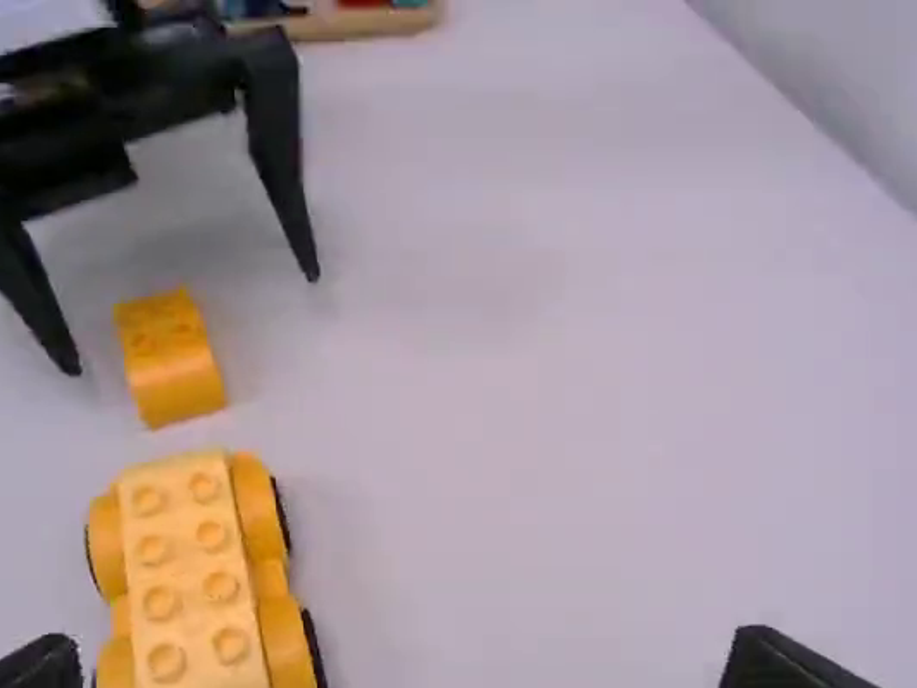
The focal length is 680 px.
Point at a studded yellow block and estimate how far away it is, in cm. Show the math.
Pixel: (176, 383)
Edges: (126, 369), (207, 345)
Size in the image = sqrt((207 - 126)^2 + (369 - 345)^2) = 84 px
Physical size ≈ 3.0 cm
Distance = focal length * physical size / size in the image = 680 * 3.0 / 84 = 24.3 cm
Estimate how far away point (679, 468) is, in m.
0.260
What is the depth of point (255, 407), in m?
0.265
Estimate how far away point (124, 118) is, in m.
0.235
